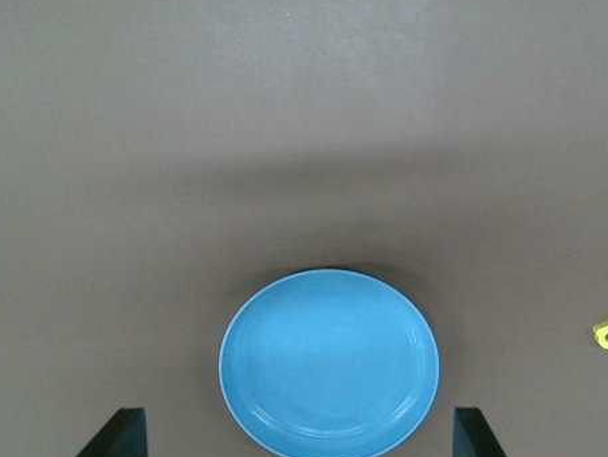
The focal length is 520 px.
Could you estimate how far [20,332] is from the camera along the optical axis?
502mm

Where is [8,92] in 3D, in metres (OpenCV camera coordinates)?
(-0.246, -0.114, 0.445)

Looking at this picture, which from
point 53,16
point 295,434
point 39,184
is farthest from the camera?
point 295,434

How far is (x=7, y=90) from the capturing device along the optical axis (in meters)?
0.444

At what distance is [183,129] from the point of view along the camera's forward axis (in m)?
0.445

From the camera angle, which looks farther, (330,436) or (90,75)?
(330,436)

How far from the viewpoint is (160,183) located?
458mm

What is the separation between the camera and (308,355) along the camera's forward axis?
19.09 inches

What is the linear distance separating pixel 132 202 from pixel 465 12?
0.322m

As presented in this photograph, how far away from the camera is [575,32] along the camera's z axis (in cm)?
40.6

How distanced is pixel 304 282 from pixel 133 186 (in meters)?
0.171

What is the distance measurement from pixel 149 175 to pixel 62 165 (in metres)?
0.076

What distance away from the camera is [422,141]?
1.429 ft

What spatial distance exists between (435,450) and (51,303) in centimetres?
39.5

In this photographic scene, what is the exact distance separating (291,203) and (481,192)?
165 mm

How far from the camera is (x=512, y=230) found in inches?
17.74

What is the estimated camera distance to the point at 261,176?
0.451 meters

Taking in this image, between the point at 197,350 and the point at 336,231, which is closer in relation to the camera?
the point at 336,231

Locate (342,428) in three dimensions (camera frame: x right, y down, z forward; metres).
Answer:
(0.038, 0.191, 0.498)

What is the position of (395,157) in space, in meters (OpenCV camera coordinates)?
(0.078, -0.060, 0.440)

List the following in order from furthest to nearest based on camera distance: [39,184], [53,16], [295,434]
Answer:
[295,434], [39,184], [53,16]

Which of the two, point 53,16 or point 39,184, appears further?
point 39,184

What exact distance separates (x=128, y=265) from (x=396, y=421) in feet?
0.941
